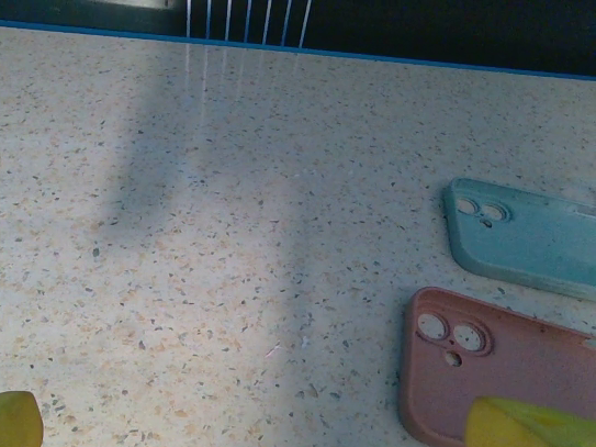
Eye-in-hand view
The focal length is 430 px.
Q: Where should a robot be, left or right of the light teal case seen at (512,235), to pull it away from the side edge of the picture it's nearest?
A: left
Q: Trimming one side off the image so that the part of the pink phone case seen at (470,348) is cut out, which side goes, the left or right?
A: right
